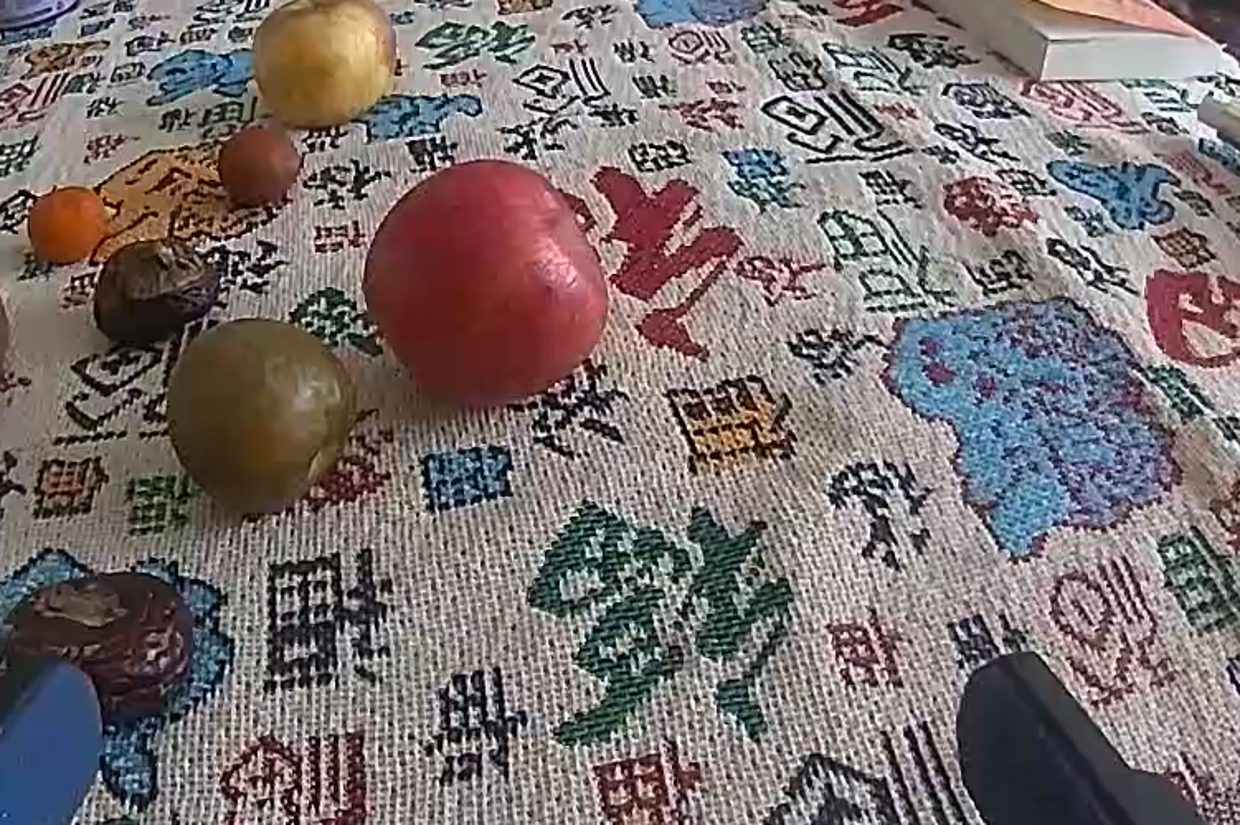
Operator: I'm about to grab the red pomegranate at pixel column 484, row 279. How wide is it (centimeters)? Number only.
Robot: 6.0
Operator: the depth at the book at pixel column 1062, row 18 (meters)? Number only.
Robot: 0.452
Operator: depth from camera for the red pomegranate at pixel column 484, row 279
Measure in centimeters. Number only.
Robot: 25.5
